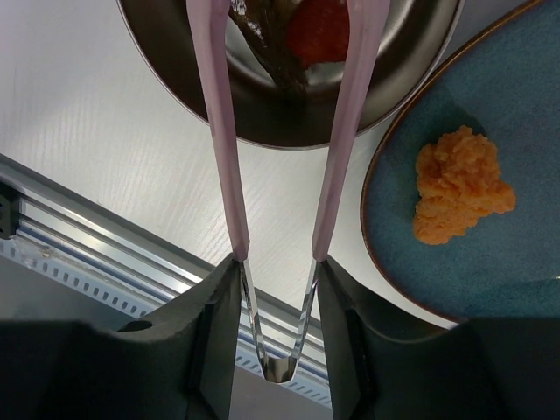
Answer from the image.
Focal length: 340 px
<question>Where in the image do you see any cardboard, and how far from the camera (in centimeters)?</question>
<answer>no cardboard visible</answer>
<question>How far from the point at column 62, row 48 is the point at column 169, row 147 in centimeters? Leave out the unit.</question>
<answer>7.7</answer>
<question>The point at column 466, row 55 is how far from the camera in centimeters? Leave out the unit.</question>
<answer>13.0</answer>
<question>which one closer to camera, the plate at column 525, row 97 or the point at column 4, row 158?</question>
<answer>plate at column 525, row 97</answer>
